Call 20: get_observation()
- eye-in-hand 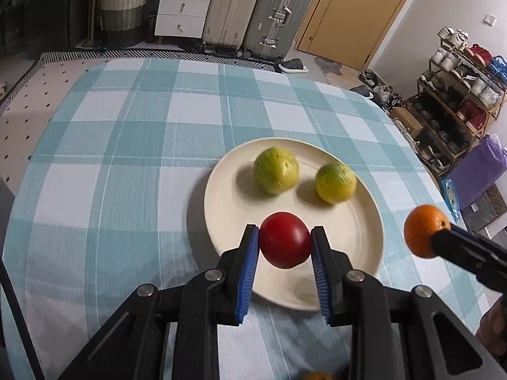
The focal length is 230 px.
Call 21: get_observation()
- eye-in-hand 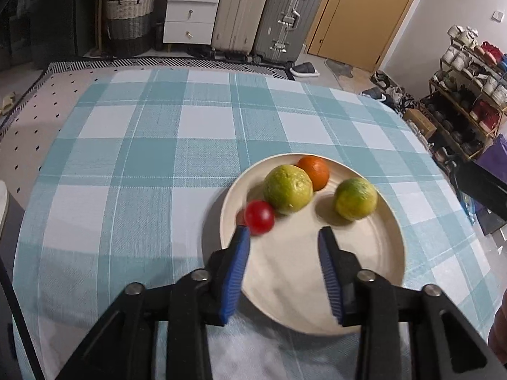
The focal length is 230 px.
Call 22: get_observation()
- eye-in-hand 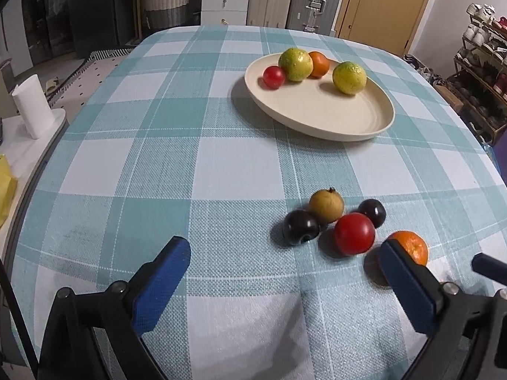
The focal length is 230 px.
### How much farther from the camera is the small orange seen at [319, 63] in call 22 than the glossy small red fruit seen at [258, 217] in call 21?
111 mm.

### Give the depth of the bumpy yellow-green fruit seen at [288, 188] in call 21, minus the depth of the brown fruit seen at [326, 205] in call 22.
41 mm.

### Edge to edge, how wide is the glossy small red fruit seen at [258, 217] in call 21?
Approximately 27 mm.

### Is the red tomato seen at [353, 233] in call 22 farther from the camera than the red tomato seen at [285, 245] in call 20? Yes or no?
Yes.

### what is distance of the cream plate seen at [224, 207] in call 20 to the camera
Approximately 213 mm.

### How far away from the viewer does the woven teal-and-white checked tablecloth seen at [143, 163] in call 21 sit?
Approximately 221 mm.

